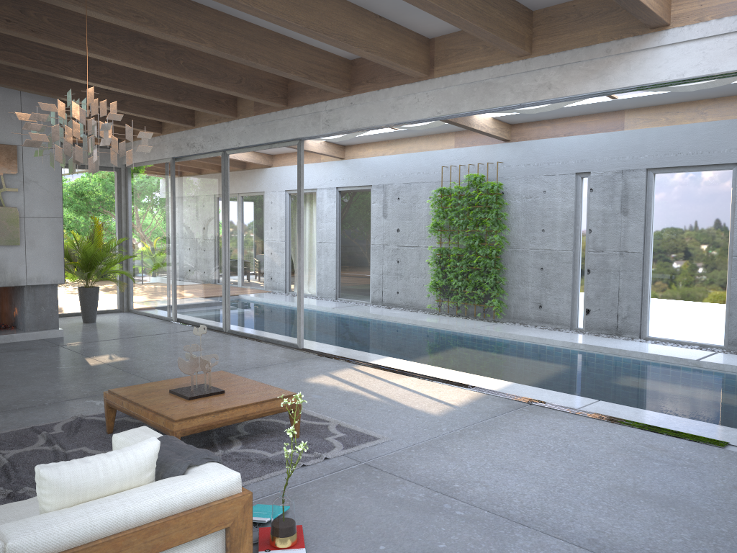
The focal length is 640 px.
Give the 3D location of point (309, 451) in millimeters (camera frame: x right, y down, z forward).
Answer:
(-415, 1236, 4519)

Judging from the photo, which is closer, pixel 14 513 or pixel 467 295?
pixel 14 513

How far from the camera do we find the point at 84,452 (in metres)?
4.48

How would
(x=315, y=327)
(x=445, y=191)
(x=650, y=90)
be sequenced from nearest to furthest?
(x=650, y=90) < (x=315, y=327) < (x=445, y=191)

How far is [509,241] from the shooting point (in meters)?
10.9

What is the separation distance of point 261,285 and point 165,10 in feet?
13.7

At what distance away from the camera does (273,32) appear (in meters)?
6.51

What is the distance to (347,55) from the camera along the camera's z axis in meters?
7.14

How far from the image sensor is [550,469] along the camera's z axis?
4276 millimetres

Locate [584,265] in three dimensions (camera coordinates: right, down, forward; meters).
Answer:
(3.38, -0.18, 10.01)

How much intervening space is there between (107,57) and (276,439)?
172 inches

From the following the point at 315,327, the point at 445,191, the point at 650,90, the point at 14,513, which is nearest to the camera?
the point at 14,513

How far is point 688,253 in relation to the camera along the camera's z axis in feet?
29.2

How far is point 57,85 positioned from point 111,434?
5.55 meters

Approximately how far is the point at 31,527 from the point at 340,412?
11.2 ft

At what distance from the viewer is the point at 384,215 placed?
13.0 meters

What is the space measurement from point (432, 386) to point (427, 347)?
2.48 meters

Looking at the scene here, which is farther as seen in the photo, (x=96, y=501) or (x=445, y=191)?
(x=445, y=191)

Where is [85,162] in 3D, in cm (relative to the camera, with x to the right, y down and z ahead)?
(-178, -72, 400)

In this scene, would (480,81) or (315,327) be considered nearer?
(480,81)

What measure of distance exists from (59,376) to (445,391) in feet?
13.4

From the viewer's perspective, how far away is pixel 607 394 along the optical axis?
6.49 m

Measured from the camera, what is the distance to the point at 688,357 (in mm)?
8036
